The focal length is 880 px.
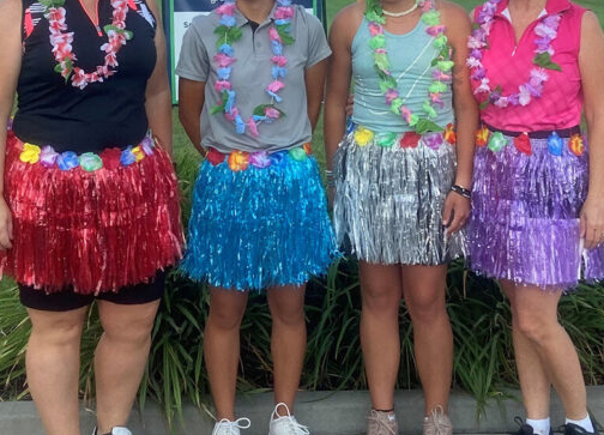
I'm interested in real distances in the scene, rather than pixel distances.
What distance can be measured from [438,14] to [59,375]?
5.64 ft

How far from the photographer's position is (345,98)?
3100 mm

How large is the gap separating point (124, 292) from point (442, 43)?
4.37 ft

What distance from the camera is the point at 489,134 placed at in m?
2.91

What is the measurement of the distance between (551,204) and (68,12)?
1626mm

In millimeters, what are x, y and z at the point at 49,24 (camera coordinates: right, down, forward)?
(-750, -574, 2624)

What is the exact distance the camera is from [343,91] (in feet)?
10.1

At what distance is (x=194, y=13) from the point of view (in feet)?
17.8

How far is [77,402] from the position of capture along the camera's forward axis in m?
3.04

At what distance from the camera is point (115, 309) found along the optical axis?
2.96 m

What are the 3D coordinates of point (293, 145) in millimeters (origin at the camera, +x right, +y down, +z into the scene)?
(-30, -243, 2978)

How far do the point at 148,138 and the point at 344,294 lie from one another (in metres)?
1.15

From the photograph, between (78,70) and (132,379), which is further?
(132,379)

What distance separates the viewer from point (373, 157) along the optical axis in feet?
9.72

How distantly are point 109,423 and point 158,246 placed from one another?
703 millimetres

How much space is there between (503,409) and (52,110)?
1974mm

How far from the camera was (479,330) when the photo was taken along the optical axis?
3573mm

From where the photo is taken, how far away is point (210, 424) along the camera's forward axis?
335 cm

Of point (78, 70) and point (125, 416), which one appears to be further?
point (125, 416)

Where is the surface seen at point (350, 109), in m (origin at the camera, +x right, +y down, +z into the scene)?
(0.17, -0.39, 3.14)
